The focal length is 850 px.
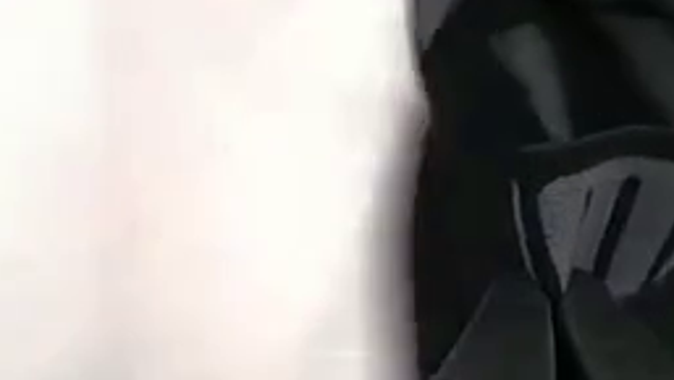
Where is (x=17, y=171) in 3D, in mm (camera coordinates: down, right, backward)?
(-10, -158, -451)

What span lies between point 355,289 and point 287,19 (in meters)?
0.204

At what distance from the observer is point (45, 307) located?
0.410 meters

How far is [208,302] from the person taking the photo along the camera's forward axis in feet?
1.410

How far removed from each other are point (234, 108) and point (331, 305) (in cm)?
13.8

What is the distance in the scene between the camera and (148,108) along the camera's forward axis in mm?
495

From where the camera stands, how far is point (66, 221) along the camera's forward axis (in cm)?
44.0

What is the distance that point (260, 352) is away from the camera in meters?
0.421

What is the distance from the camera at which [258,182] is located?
1.580 ft

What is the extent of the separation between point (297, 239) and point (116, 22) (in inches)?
7.13

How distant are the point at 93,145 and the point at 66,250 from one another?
0.221 ft

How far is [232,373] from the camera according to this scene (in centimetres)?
41.1

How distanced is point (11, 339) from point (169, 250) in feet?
0.270

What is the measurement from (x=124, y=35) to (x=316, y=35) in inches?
4.70

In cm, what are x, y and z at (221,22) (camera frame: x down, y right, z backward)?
(-10.7, -7.1, -55.1)

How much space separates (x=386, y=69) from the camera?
0.561 m

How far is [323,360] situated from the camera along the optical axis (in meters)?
0.425

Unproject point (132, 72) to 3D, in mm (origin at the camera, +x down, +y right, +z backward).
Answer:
(-69, -116, -509)
